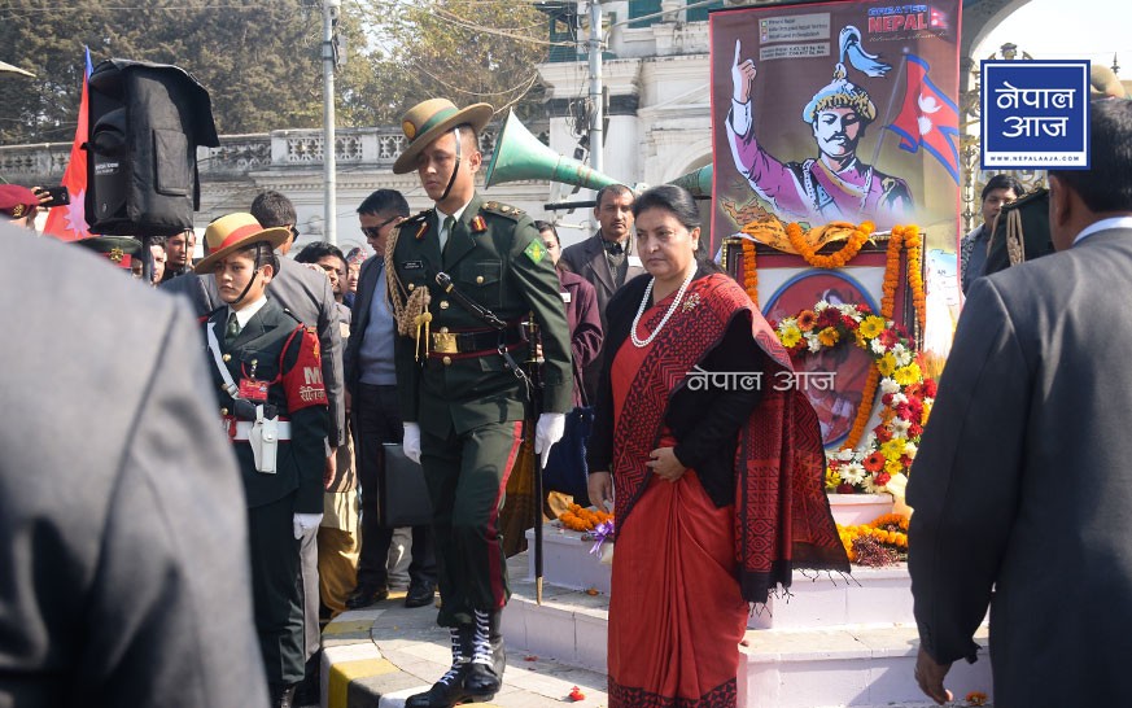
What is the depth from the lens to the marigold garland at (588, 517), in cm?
699.2
